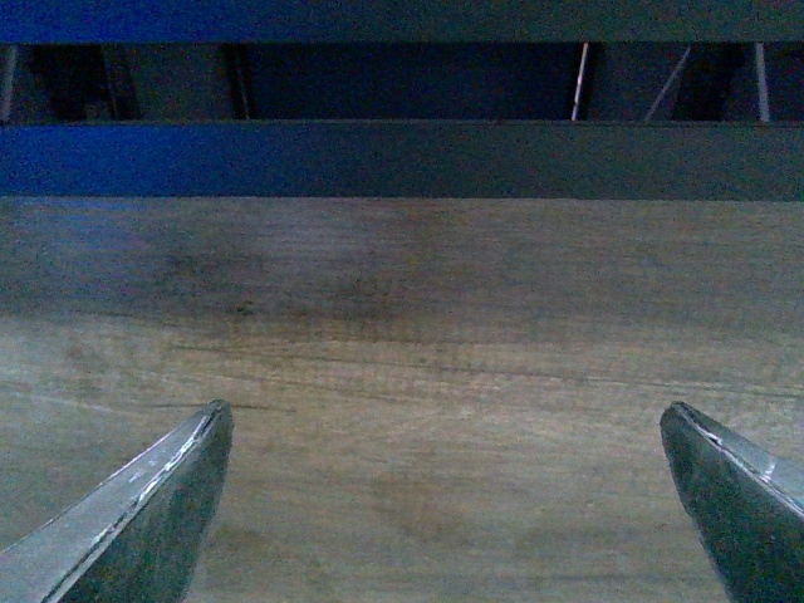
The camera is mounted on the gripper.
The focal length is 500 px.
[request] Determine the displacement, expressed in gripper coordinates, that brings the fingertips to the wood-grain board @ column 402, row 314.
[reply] left 0.8cm / down 5.9cm / forward 14.0cm
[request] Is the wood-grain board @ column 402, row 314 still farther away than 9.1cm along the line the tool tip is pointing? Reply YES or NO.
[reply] YES
